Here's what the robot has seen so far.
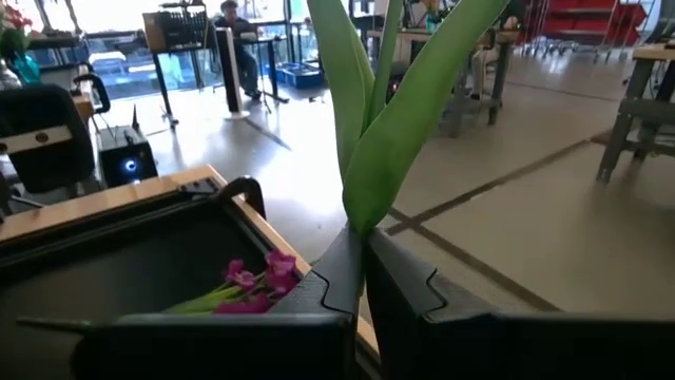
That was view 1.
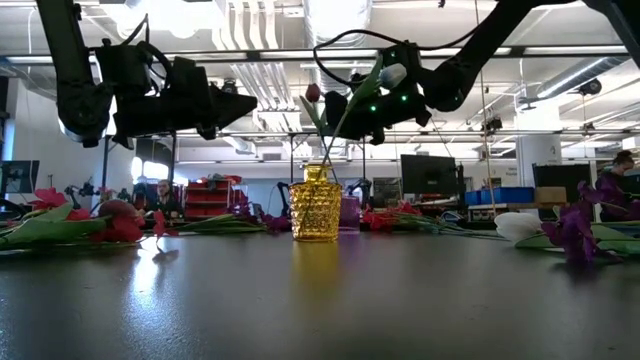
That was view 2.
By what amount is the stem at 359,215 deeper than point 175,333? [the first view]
Along the depth axis, the stem at 359,215 lies beyond point 175,333 by 7.0 cm.

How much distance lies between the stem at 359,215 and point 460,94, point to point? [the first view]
In the real scene, the stem at 359,215 and point 460,94 are separated by 317.6 cm, point to point.

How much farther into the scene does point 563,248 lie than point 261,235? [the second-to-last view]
Point 563,248 is farther from the camera than point 261,235 by 122.2 cm.

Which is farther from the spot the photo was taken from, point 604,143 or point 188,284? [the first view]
As for point 604,143 and point 188,284, the farther away is point 604,143.

